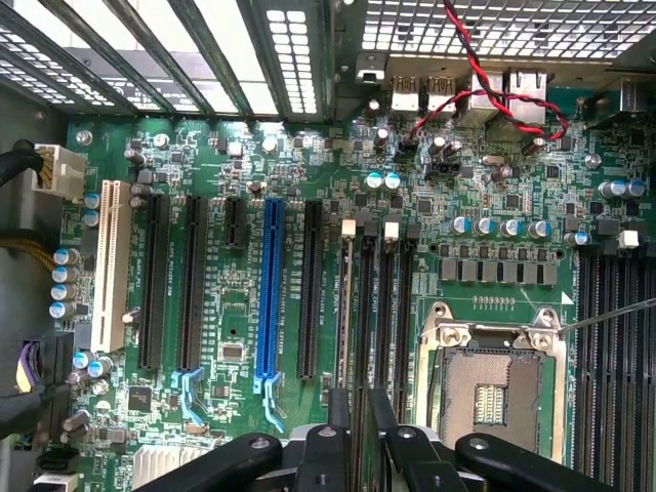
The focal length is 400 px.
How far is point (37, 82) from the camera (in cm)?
18.0
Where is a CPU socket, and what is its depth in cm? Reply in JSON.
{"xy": [500, 387], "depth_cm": 20.8}
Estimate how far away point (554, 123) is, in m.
0.21
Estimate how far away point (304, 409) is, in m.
0.21
